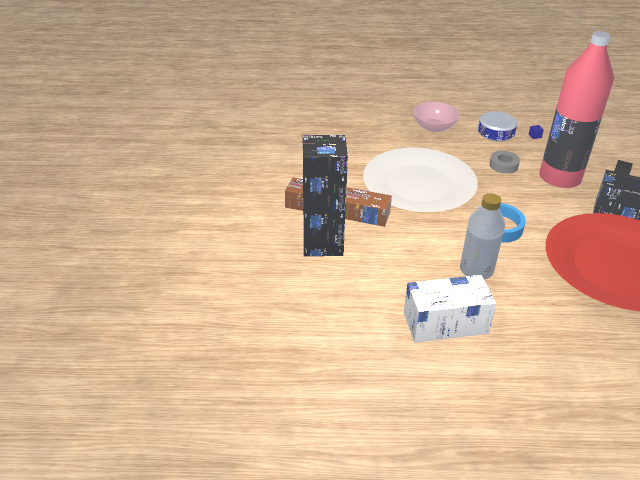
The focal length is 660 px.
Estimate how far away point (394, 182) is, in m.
1.379
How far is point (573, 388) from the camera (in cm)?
98.1
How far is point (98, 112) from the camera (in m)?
1.601
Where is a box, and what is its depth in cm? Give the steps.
Pixel: (324, 194)
Endpoints: (325, 135), (325, 255)
Span in the image = 255 - 135 = 120 px
Real span ≈ 22.0 cm
Depth = focal length · real span / span in the image = 660 · 22.0 / 120 = 121.0 cm
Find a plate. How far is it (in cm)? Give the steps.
Pixel: (421, 179)
Endpoints: (364, 180), (476, 180)
Span in the image = 476 - 364 = 112 px
Real span ≈ 23.1 cm
Depth = focal length · real span / span in the image = 660 · 23.1 / 112 = 136.1 cm
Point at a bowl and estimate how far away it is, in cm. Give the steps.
Pixel: (436, 116)
Endpoints: (414, 117), (459, 117)
Span in the image = 459 - 414 = 45 px
Real span ≈ 10.4 cm
Depth = focal length · real span / span in the image = 660 · 10.4 / 45 = 152.5 cm
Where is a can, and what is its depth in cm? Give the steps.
Pixel: (497, 126)
Endpoints: (479, 123), (515, 129)
Span in the image = √((515 - 479)² + (129 - 123)²) = 36 px
Real span ≈ 8.0 cm
Depth = focal length · real span / span in the image = 660 · 8.0 / 36 = 146.7 cm
